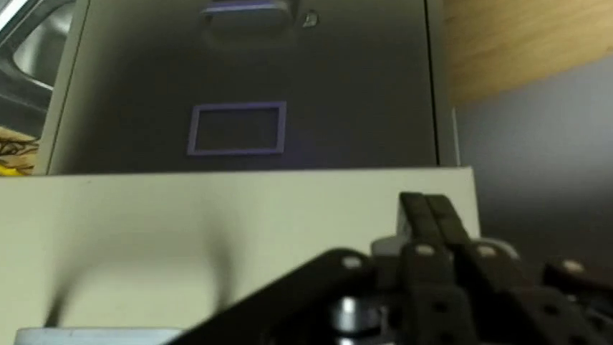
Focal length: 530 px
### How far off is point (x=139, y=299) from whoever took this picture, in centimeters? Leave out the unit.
27.2

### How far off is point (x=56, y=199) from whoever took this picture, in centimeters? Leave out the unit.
30.0

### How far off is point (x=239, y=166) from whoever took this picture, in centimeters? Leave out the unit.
46.7

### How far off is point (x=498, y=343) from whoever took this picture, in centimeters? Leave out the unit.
10.4

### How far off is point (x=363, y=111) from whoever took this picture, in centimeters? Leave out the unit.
47.0

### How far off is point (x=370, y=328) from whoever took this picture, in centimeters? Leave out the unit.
12.3

